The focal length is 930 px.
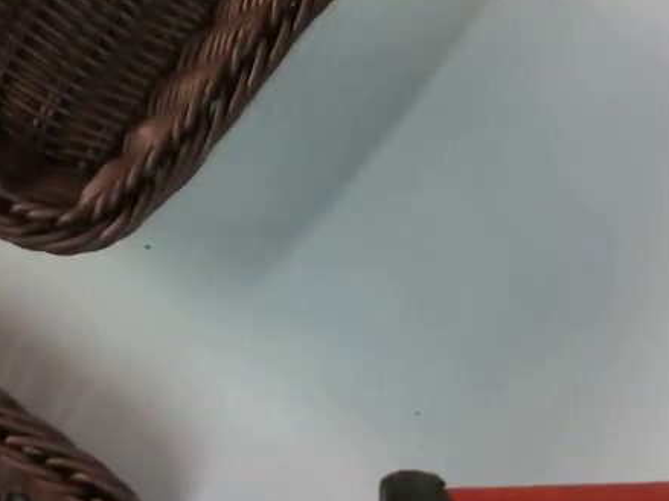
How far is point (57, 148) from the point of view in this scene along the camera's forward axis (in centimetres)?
35.3

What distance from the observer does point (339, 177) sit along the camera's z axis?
377 mm

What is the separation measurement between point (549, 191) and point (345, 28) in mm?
107

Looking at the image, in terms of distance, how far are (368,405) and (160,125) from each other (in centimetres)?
13.4

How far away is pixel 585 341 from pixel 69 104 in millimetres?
223

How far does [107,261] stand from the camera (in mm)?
360

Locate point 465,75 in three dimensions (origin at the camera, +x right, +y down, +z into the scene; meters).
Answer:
(0.054, -0.072, 0.392)

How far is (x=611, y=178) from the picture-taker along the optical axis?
0.391 m

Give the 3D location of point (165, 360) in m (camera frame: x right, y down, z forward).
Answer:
(-0.066, 0.043, 0.356)

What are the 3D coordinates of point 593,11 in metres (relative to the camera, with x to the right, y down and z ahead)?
(0.108, -0.100, 0.403)

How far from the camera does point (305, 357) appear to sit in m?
0.362

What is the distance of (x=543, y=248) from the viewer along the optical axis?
0.382 metres

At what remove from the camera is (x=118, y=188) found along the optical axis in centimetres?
29.3

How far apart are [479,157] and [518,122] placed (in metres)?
0.023

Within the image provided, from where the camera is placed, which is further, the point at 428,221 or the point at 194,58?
the point at 428,221

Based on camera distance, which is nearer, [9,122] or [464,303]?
[9,122]

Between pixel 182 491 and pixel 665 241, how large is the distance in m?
0.218

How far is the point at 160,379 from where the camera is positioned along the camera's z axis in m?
0.355

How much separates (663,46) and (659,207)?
0.070 metres

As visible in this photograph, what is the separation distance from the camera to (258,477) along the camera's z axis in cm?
35.2
